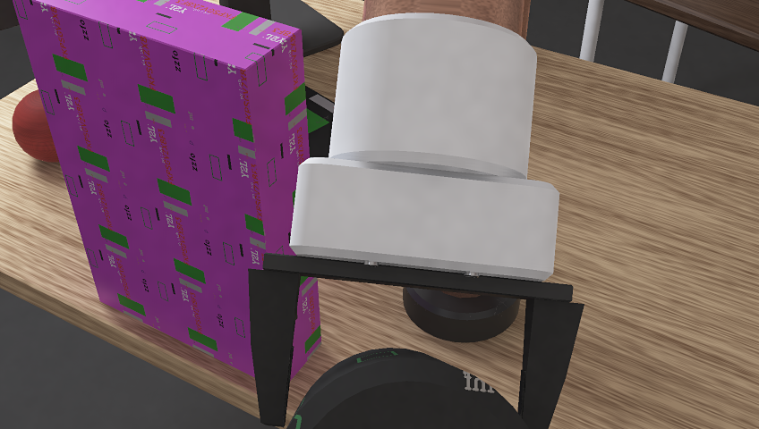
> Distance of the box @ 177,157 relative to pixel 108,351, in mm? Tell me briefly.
The distance of pixel 108,351 from the box @ 177,157 is about 1044 mm.
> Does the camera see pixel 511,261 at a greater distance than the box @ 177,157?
No
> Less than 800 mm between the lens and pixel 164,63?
Yes
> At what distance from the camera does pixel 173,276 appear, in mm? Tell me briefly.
Seen from the camera, pixel 173,276 lies at a depth of 683 mm.
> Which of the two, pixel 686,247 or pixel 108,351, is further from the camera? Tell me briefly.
Checking pixel 686,247 against pixel 108,351, the farther from the camera turns out to be pixel 108,351.
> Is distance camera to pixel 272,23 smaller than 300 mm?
No
